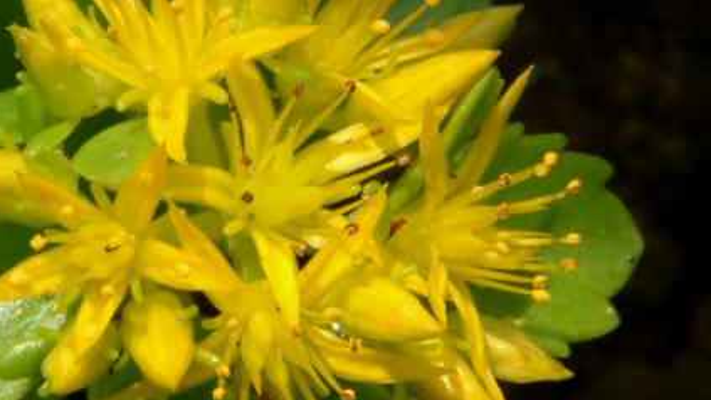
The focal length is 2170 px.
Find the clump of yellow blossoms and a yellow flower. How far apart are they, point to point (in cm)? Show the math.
Clump of yellow blossoms: pixel (271, 190), depth ~ 12.7 cm
Yellow flower: pixel (479, 257), depth ~ 13.0 cm
Gap in the image plane ~ 1.3 cm
Depth gap = 13.0 - 12.7 = 0.3 cm
Straight-line distance = sqrt(gap in the image plane**2 + depth gap**2) = sqrt(1.3**2 + 0.3**2) = 1.3 cm
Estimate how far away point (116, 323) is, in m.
0.128
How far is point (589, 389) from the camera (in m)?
0.193
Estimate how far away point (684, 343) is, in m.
0.198
